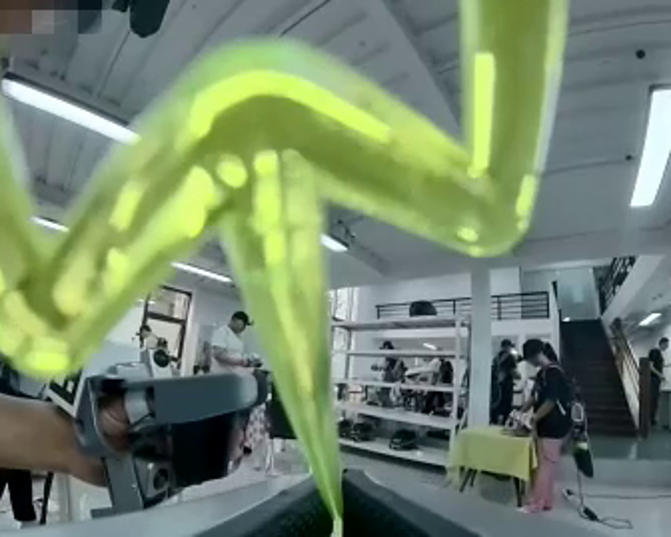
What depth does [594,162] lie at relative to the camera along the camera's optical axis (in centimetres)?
208.2

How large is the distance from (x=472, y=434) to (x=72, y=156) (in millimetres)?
4879

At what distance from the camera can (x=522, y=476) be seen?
1870 millimetres

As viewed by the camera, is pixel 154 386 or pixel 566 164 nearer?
pixel 154 386

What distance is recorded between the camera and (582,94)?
5.235ft

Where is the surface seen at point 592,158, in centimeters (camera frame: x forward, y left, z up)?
(205.3, -209.6, 99.2)

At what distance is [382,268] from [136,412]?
4674 mm

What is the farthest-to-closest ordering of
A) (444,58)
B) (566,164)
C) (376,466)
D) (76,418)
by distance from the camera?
(376,466), (566,164), (444,58), (76,418)

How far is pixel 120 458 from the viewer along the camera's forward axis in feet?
0.542

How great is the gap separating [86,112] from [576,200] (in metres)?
4.186

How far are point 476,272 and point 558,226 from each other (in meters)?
1.202

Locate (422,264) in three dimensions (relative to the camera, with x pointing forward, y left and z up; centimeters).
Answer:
(445.1, -129.6, 7.8)

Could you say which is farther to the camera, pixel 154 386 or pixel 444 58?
pixel 444 58

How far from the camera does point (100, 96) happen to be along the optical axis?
1977 millimetres

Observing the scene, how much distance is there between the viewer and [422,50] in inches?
62.48

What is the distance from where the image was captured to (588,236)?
3.095 metres

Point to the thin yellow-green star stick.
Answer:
[284,260]

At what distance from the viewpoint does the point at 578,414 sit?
185.3 centimetres
